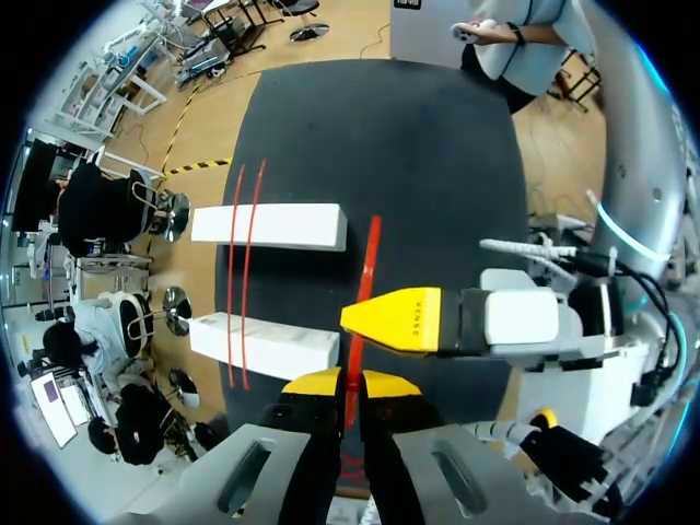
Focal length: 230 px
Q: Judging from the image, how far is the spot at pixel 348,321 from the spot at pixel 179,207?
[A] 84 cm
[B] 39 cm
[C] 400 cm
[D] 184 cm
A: [D] 184 cm
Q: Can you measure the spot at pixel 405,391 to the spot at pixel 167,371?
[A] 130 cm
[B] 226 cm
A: [B] 226 cm
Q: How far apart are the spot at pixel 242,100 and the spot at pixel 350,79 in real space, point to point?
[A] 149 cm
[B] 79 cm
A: [A] 149 cm
